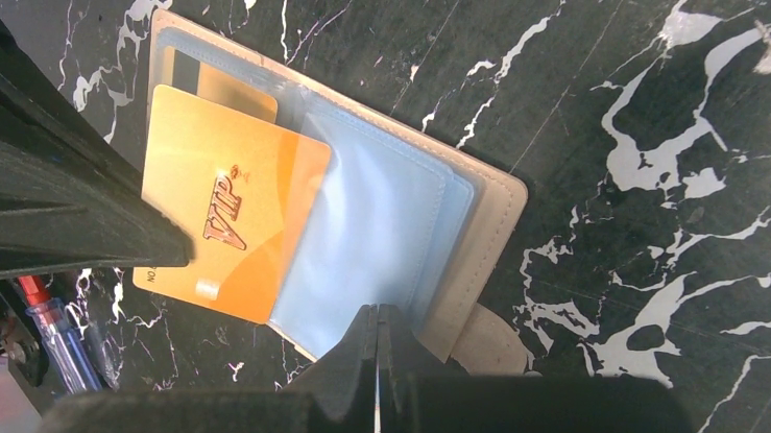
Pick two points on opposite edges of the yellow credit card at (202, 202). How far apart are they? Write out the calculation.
Physical span ≈ 5.4 cm
Edges: (143, 183), (299, 235)
Span in pixels = √((299 - 143)² + (235 - 183)²) = 164 px
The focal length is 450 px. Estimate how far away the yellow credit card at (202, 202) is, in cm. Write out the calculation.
Distance = focal length · physical span / span in pixels = 450 · 5.4 / 164 = 14.8 cm
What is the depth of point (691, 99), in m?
0.099
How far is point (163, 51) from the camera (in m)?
0.180
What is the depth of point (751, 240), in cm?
10.0
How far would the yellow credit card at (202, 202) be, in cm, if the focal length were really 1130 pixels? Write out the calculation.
Distance = focal length · physical span / span in pixels = 1130 · 5.4 / 164 = 37.2 cm
